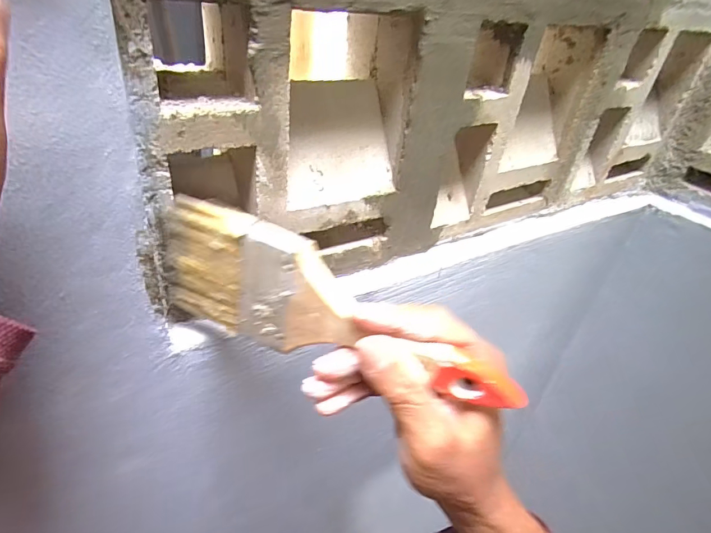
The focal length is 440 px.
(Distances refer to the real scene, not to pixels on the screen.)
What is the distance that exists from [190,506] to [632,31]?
1.794ft

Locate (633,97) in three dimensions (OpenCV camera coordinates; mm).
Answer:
(270, -164, 424)

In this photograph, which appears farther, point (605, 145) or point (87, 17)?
point (605, 145)

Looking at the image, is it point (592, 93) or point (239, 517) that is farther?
point (239, 517)

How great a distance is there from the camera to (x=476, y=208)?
0.40 meters

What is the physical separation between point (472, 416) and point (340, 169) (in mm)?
182

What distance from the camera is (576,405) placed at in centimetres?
71.9

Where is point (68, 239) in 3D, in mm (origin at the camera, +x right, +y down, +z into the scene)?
(-138, -13, 209)

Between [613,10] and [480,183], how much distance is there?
16.2 centimetres

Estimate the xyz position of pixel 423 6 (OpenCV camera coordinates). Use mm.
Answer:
(40, -152, 254)

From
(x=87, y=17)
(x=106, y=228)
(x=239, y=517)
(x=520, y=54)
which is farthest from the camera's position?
(x=239, y=517)

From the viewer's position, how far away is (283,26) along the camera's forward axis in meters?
0.22

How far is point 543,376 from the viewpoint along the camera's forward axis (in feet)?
2.39

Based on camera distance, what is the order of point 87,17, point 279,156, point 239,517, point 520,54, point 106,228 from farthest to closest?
1. point 239,517
2. point 520,54
3. point 279,156
4. point 106,228
5. point 87,17

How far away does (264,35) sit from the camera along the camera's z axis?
222mm

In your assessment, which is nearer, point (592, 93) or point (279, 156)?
point (279, 156)

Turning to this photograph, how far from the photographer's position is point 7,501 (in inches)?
11.04

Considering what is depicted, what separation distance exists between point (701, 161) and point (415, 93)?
40.1cm

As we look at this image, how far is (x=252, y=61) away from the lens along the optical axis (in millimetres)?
227

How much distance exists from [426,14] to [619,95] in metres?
0.25

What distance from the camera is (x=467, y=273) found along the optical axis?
0.41 meters

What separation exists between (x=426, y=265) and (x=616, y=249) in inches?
13.37

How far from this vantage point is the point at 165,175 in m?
0.24
